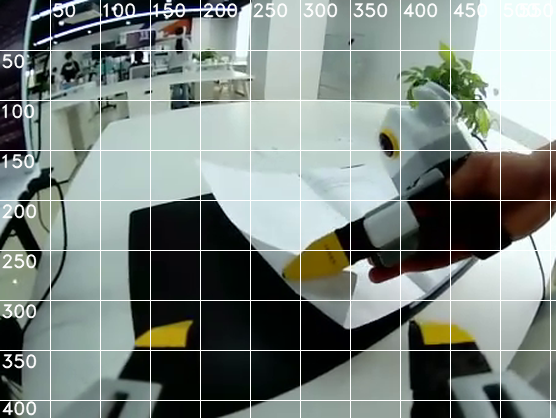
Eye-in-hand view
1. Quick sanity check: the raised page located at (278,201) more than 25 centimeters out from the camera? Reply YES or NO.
YES.
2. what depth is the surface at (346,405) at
16.0 centimeters.
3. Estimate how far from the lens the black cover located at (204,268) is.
28.3 centimeters.
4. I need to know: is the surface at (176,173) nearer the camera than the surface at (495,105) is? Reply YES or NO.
YES.
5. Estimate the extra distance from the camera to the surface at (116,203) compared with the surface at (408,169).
19.8 centimeters.
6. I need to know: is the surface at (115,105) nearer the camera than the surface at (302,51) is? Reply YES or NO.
NO.
